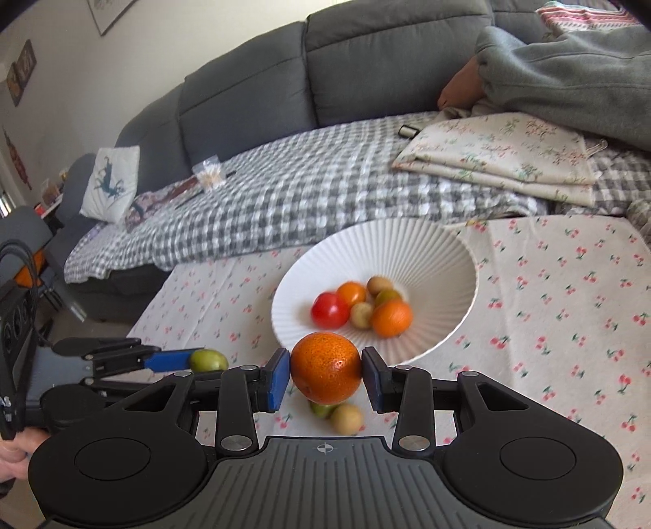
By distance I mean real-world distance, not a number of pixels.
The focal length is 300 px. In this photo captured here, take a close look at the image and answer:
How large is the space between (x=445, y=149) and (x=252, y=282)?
1.182 feet

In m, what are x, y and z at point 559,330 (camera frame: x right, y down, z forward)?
(0.215, 0.045, 0.217)

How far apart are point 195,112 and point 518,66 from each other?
111.4 centimetres

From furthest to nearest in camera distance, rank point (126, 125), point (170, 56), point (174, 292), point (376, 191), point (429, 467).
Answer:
point (126, 125) > point (170, 56) > point (174, 292) > point (376, 191) > point (429, 467)

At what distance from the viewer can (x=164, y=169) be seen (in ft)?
3.708

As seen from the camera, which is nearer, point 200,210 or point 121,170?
point 200,210

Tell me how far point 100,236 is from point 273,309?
1.236 meters

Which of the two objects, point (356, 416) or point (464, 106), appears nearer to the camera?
point (356, 416)

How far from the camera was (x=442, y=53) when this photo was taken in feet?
1.914

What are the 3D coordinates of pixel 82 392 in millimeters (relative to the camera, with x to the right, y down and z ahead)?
(-158, 72, 140)

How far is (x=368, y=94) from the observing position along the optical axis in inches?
28.51

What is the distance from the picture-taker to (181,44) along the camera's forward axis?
3.188 feet

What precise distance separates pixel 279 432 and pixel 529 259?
0.320 metres

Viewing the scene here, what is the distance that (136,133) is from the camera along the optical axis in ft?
3.662

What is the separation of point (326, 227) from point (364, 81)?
1.833ft

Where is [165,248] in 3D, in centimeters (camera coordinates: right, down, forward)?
(-36.3, -7.4, 61.2)

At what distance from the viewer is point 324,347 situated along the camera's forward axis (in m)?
0.129

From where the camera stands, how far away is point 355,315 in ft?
0.974

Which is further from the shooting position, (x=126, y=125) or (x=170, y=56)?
(x=126, y=125)

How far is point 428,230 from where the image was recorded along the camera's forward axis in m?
0.334

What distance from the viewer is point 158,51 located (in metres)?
1.007

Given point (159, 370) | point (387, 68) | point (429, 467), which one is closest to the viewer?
point (429, 467)

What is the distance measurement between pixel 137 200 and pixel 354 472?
1.261m
